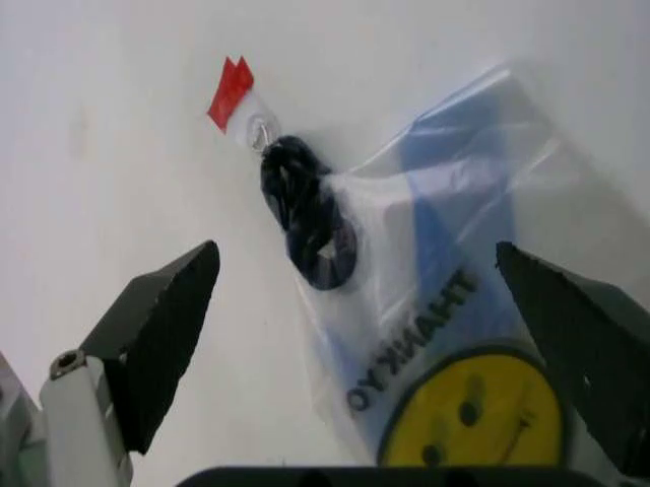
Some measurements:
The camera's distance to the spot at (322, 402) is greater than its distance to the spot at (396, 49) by four inches.
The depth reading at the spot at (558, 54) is eight inches.
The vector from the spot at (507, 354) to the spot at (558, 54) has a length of six inches.
